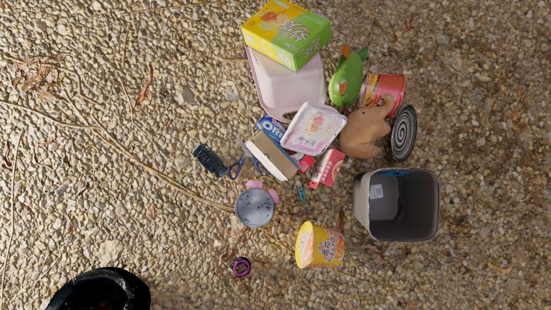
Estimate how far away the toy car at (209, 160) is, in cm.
117.8
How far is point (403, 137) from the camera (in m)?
1.19
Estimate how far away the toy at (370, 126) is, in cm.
115.6
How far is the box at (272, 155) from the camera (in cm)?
116.4
